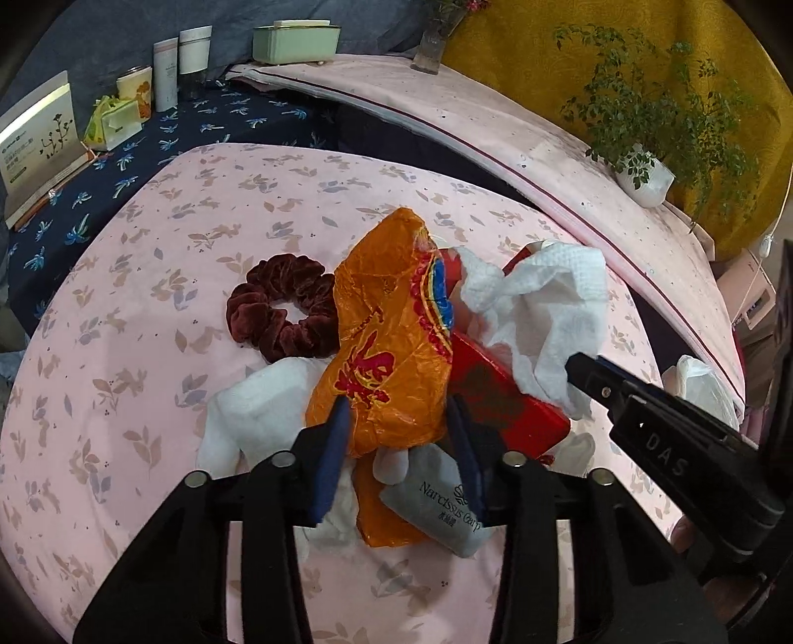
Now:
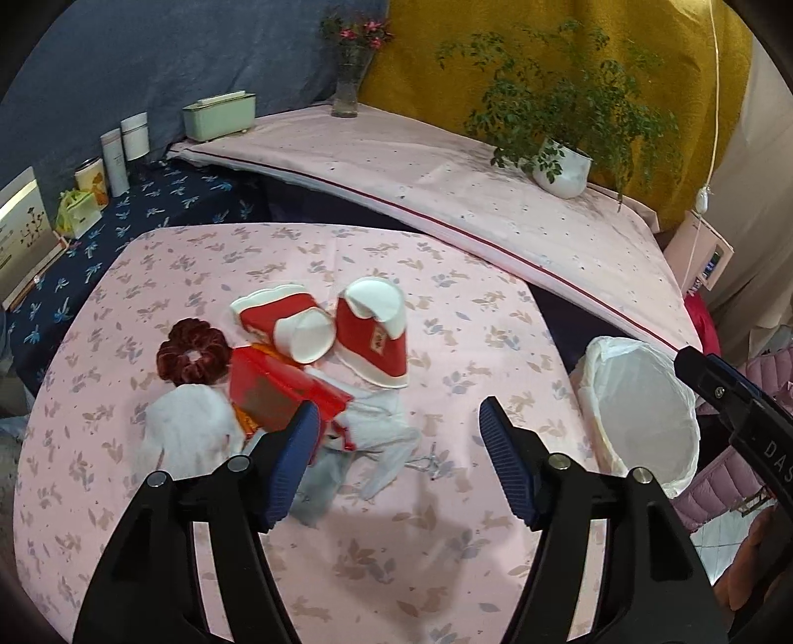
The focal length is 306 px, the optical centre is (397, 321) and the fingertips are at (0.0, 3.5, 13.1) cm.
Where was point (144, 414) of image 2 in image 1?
[200, 395]
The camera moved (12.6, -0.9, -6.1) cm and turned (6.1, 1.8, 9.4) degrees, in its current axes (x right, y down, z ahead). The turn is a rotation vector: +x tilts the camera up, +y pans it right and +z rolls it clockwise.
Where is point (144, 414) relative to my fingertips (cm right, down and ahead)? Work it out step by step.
Same point in image 1: (200, 395)
Lens distortion: too large to triangulate
Depth ≈ 20.7 cm
Right of the camera ≈ -24.3 cm
Down from the camera ≈ 9.0 cm
From the fingertips = (right, down, depth) - fingertips = (-24.3, 9.0, 20.7) - (0.0, 3.5, 13.1) = (-24.3, 5.5, 7.6) cm
Between the fingers? no
